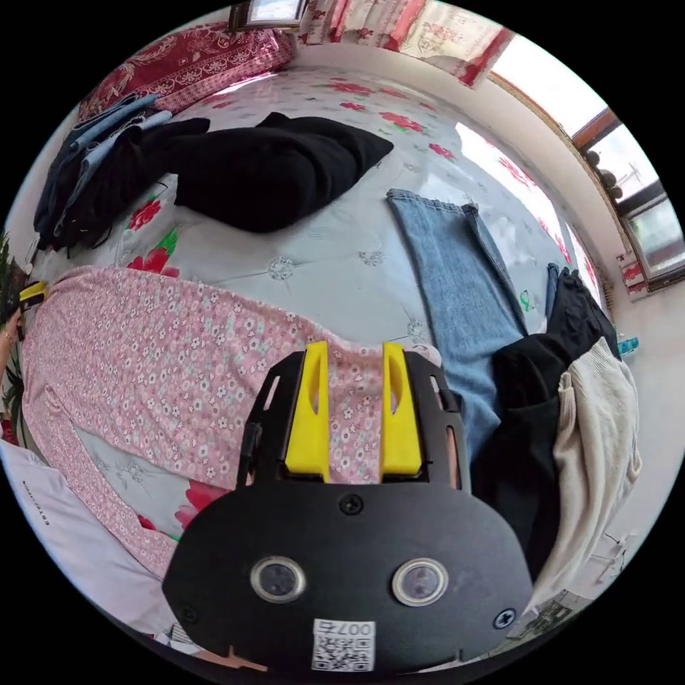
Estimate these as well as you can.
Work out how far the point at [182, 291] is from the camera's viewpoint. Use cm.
17.9 cm
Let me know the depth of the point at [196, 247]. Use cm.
19.5 cm
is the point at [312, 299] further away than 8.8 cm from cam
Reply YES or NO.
YES
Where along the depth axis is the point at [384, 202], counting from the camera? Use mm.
247 mm
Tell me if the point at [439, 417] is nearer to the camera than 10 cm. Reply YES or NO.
YES
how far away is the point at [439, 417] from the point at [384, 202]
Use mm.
303 mm
